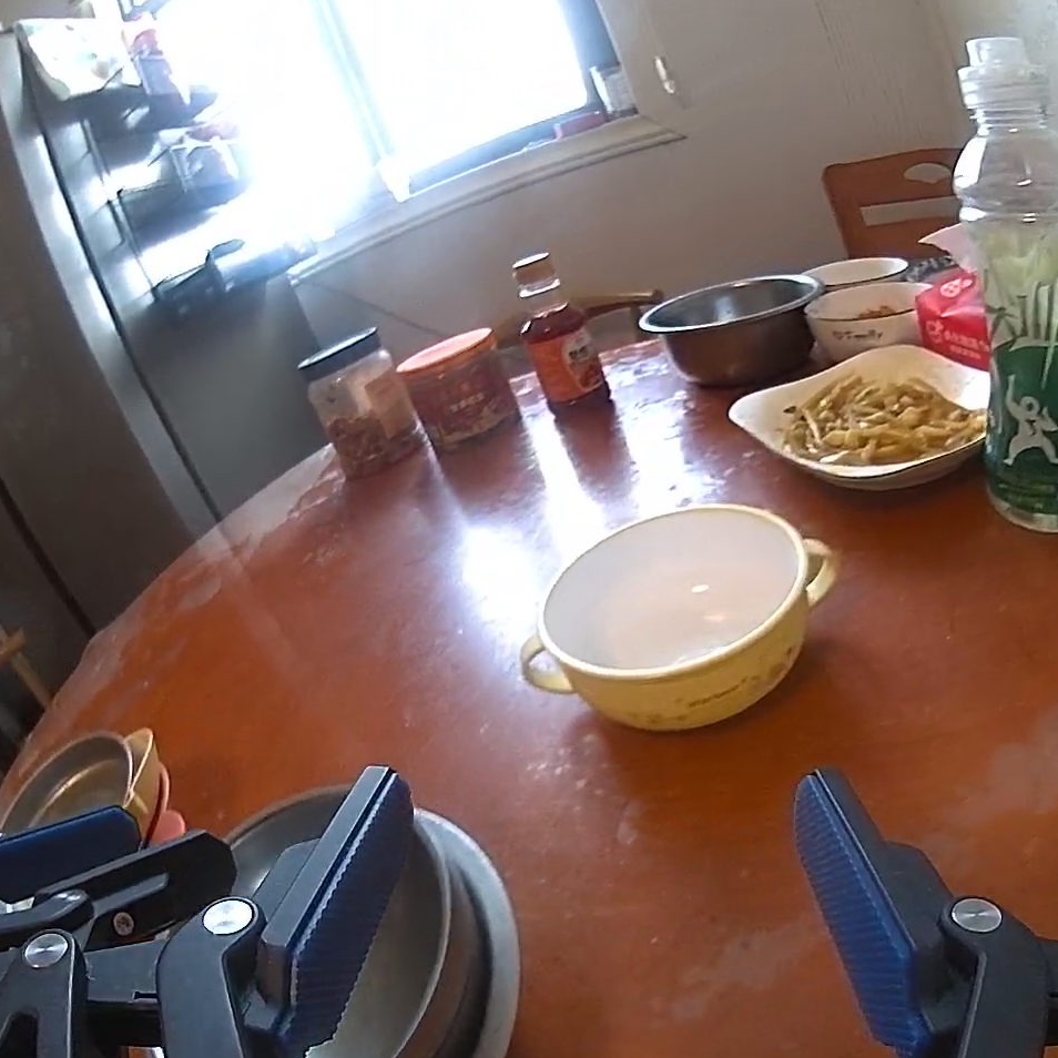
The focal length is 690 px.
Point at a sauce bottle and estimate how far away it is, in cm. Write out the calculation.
Position in the image: (557, 342)
Edge pixels: (522, 341), (587, 321)
Span in the image = √((587 - 522)² + (341 - 321)²) = 68 px
Actual span ≈ 6.0 cm
Depth = focal length · actual span / span in the image = 690 · 6.0 / 68 = 60.9 cm
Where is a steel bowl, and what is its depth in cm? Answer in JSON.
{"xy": [742, 332], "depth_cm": 51.3}
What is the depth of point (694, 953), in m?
0.193
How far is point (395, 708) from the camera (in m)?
0.344
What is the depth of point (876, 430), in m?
0.381
